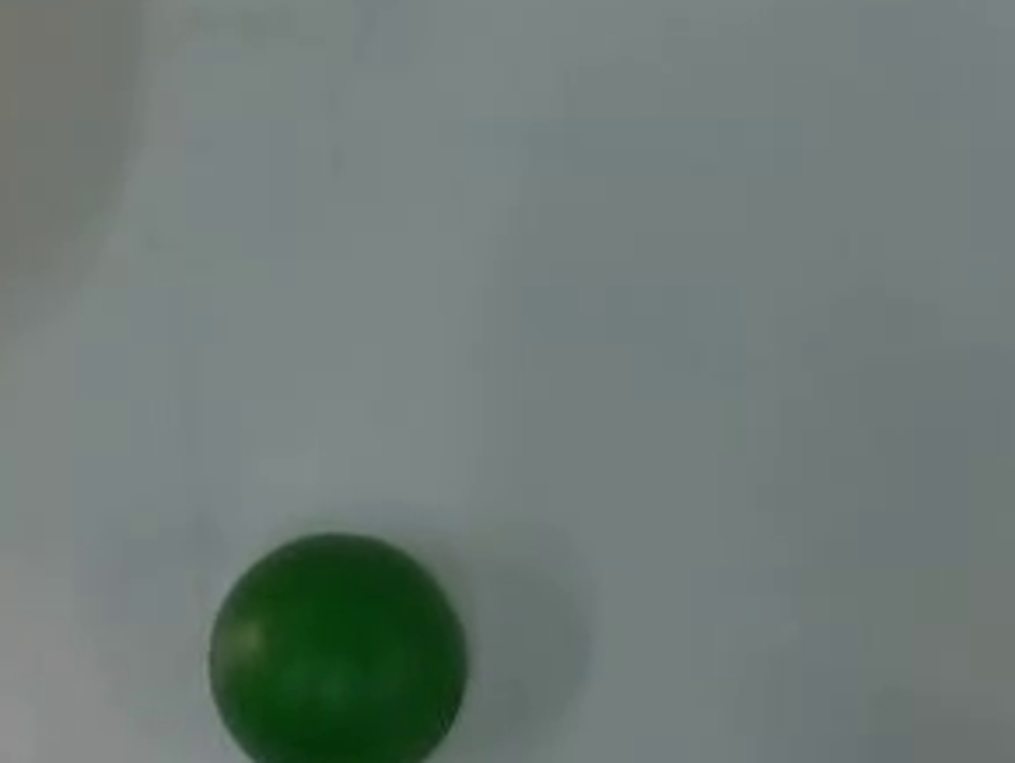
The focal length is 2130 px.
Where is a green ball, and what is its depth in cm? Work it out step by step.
Location: (334, 663)
Endpoints: (208, 663), (467, 663)
Size in pixels = 467 - 208 = 259 px
Real size ≈ 4.3 cm
Depth = focal length * real size / size in pixels = 2130 * 4.3 / 259 = 35.4 cm
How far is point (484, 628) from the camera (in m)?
0.384
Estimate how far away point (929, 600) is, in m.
0.380
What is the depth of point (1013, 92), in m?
0.412
